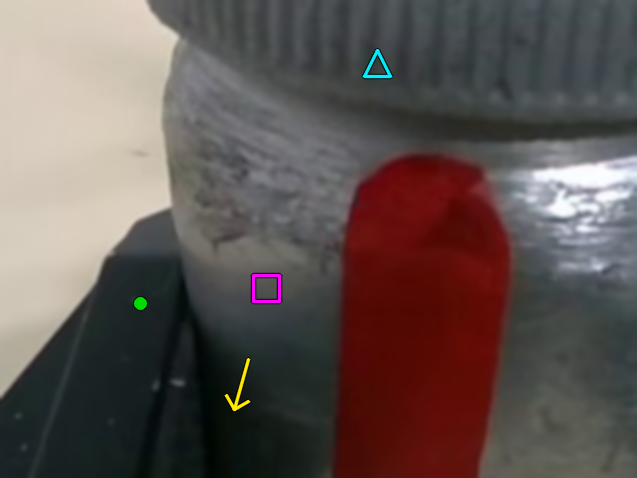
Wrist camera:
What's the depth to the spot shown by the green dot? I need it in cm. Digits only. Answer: 7.3
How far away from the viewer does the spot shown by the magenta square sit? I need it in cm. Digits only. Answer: 6.4
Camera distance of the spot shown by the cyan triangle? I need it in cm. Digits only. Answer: 5.4
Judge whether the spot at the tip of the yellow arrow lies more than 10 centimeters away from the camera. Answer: No
